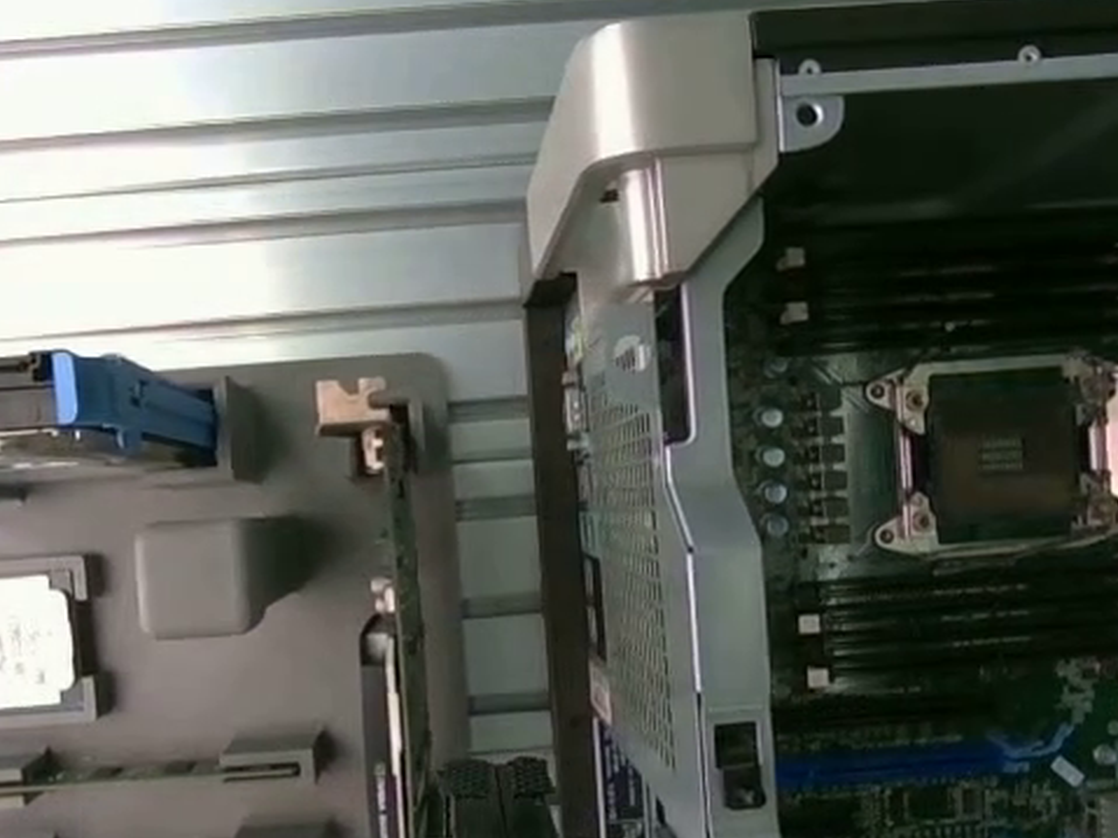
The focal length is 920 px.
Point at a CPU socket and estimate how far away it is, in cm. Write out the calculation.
Location: (1000, 442)
Endpoints: (897, 461), (1106, 448)
Apparent span = √((1106 − 897)² + (461 − 448)²) = 209 px
Physical span ≈ 8.2 cm
Distance = focal length × physical span / apparent span = 920 × 8.2 / 209 = 36.1 cm
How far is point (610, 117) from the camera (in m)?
0.21
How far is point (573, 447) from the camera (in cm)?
34.6
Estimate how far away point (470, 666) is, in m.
0.38
